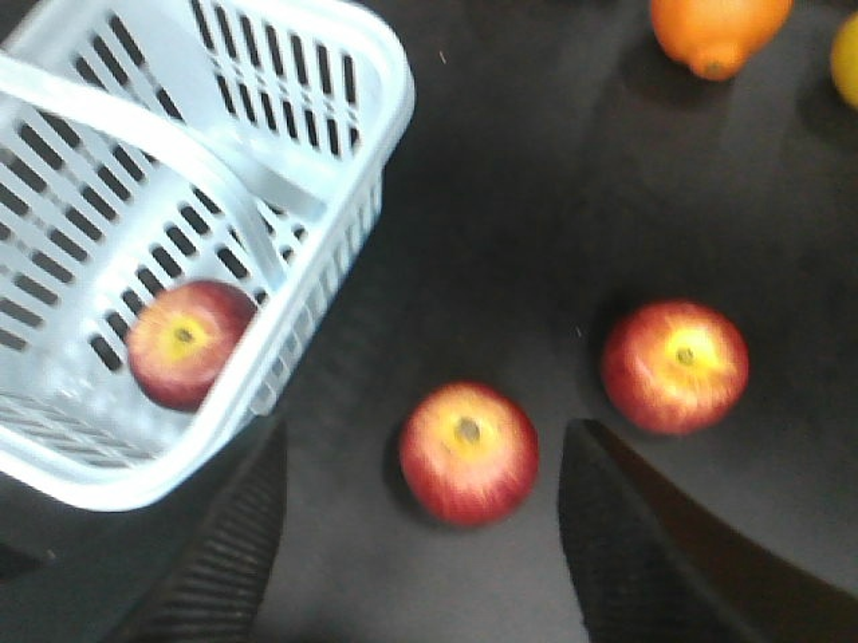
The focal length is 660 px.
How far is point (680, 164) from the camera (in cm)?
51.5
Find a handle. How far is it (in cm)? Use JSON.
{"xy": [121, 119], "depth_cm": 22.0}
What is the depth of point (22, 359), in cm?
40.8
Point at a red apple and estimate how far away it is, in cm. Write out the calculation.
Location: (675, 358)
Edges: (675, 300), (675, 433)
Size in the image = 433 − 300 = 133 px
Actual size ≈ 8.0 cm
Depth = focal length × actual size / size in the image = 660 × 8.0 / 133 = 39.7 cm
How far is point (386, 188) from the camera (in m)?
0.498
